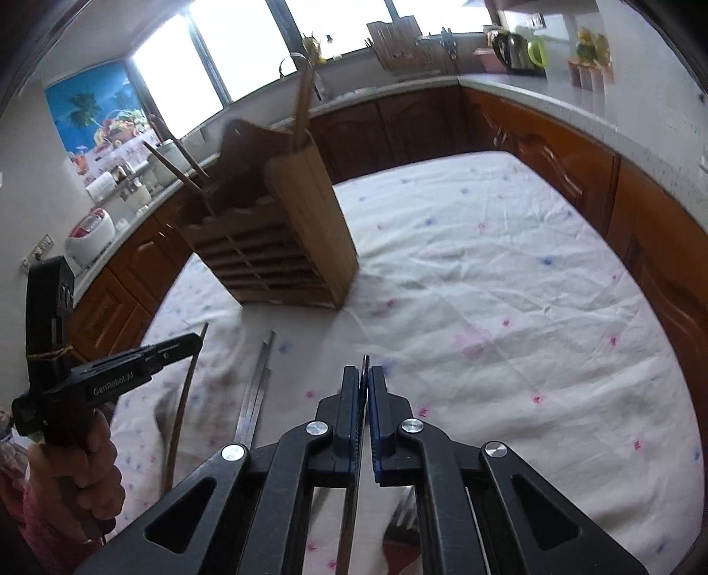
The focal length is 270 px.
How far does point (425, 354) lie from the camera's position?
0.566ft

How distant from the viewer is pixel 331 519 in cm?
11.8

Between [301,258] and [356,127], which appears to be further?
[356,127]

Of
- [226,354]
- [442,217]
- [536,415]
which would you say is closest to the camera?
[536,415]

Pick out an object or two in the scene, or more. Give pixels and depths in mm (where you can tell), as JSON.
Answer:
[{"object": "fork", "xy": [400, 527], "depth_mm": 106}, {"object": "thin metal utensil handle", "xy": [364, 359]}, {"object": "white floral cloth", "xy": [508, 310], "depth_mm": 171}, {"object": "holder", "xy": [284, 247], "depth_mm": 187}]

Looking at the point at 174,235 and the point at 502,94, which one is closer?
the point at 502,94

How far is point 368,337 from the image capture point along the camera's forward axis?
197 mm

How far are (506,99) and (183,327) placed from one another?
73.3 centimetres

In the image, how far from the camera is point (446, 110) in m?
0.825

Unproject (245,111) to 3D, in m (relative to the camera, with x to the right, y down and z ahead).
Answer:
(-0.696, -1.179, 1.260)

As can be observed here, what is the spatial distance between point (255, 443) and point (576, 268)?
0.283 meters

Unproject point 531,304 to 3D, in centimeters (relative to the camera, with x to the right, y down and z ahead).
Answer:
(12.4, 0.1, 16.7)

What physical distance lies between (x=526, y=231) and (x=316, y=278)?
195 mm

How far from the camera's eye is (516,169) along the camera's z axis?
29.5 cm

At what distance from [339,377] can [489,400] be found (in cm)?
9.9

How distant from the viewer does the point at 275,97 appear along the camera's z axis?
1.207 metres

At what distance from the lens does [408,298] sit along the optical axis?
20.9 cm

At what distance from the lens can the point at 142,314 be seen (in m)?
0.805
